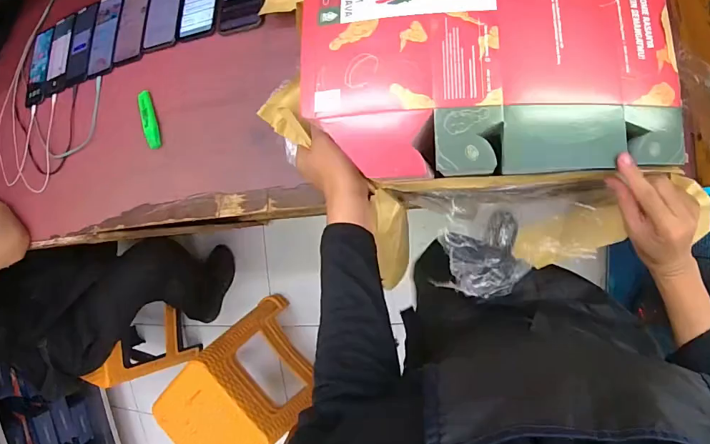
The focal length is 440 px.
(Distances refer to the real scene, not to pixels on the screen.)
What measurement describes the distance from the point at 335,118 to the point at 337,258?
0.455 feet

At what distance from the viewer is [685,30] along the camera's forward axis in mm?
442

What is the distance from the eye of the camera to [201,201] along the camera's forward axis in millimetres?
651

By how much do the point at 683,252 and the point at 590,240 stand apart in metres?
0.11

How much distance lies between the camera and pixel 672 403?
0.18 m

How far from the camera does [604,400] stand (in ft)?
0.63

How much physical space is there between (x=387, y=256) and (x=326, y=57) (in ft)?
0.79

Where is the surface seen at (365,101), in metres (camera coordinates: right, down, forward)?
(0.006, -0.105, 0.379)

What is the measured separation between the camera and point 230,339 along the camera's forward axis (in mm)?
1111

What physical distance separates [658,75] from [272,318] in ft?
3.99

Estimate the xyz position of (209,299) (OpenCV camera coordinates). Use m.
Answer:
(-0.543, 0.267, 1.530)

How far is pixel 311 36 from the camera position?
1.285ft

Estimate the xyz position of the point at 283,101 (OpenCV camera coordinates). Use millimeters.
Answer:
(-91, -143, 516)

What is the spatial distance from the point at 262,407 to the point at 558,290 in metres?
0.78

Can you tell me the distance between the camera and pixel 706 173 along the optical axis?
0.44 metres

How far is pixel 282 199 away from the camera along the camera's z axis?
2.008ft

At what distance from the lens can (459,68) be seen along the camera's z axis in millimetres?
359
